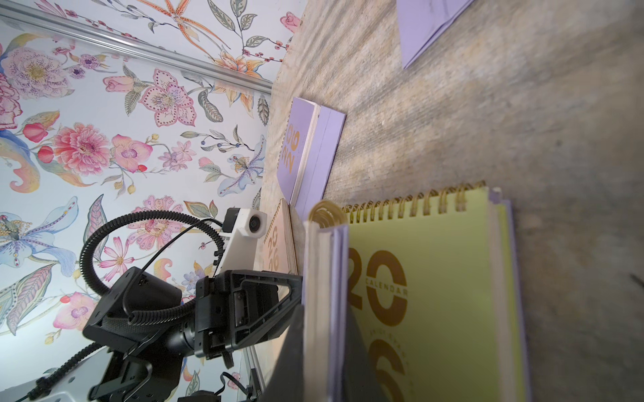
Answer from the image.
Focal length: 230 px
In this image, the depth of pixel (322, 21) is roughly 14.2 inches.
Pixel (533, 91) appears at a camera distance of 3.8 inches.
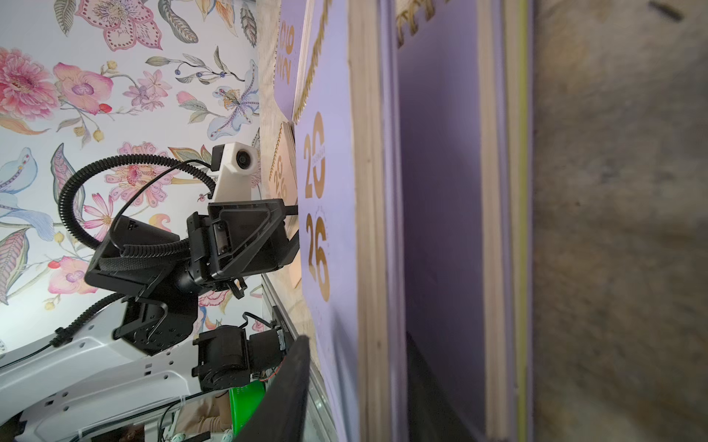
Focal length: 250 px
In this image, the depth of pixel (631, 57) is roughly 2.8 inches.
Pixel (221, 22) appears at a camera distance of 26.0 inches.
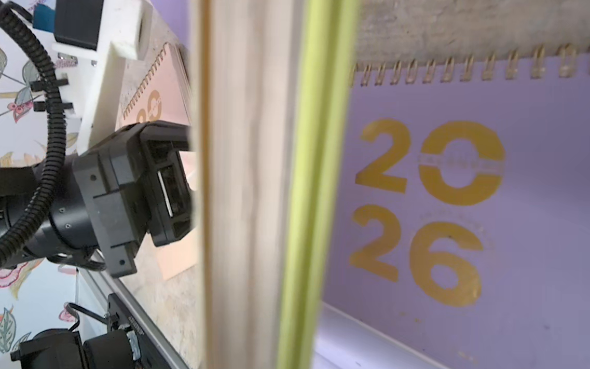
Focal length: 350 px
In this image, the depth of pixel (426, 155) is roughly 7.4 inches.
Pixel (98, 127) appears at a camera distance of 7.1 inches.
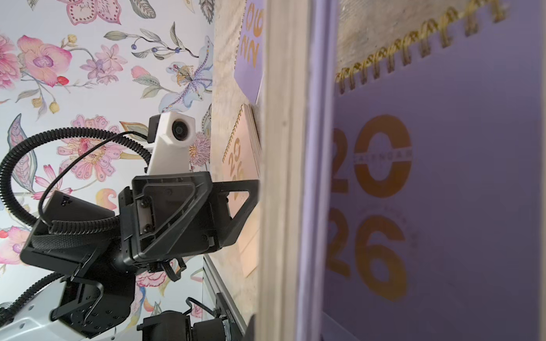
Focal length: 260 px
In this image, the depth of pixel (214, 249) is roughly 10.4 inches.
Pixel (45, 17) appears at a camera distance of 23.7 inches.
